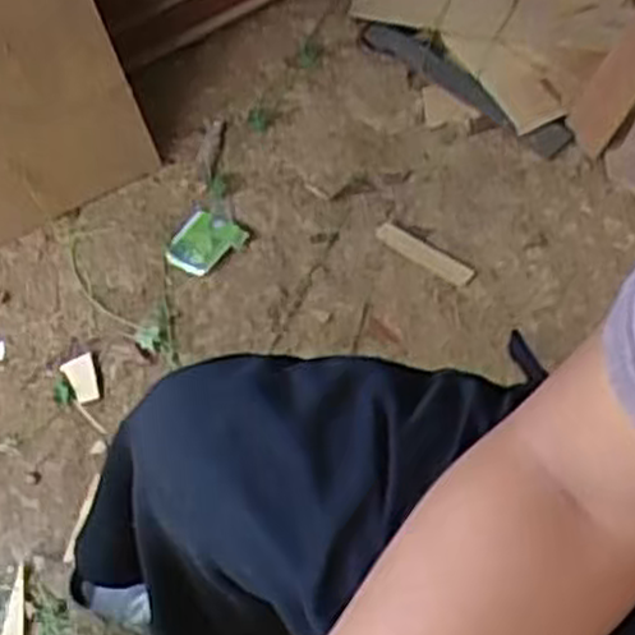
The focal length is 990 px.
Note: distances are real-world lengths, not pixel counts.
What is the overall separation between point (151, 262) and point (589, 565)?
864 millimetres

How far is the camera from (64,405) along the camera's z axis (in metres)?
1.176

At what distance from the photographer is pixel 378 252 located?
125.6 centimetres

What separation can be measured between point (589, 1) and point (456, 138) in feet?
0.832

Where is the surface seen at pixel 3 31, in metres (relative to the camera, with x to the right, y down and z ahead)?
(-0.334, -0.304, 1.051)

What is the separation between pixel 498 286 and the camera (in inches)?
48.61

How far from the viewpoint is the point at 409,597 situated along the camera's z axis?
45.0cm

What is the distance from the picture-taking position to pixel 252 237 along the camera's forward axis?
1.264 m

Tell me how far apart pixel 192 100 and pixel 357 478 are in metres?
0.901

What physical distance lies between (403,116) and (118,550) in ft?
2.593

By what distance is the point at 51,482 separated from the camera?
1127 mm

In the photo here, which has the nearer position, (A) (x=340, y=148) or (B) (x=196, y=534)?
(B) (x=196, y=534)

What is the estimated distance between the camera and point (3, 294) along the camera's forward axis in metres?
1.227

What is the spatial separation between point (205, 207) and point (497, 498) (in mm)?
883

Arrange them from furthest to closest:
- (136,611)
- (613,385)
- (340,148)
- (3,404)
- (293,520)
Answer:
(340,148)
(3,404)
(136,611)
(293,520)
(613,385)

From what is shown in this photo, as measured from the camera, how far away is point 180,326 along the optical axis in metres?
1.189

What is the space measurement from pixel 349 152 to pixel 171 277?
29.5 cm

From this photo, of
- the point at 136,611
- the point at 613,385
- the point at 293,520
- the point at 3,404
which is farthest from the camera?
the point at 3,404

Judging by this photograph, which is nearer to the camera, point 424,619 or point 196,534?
point 424,619

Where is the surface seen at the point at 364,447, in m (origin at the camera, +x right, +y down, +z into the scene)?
(0.026, 0.071, 0.544)

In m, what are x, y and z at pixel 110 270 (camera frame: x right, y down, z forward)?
(-0.258, -0.059, 1.225)

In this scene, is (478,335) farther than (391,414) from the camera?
Yes

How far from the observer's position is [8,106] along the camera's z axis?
1.127m
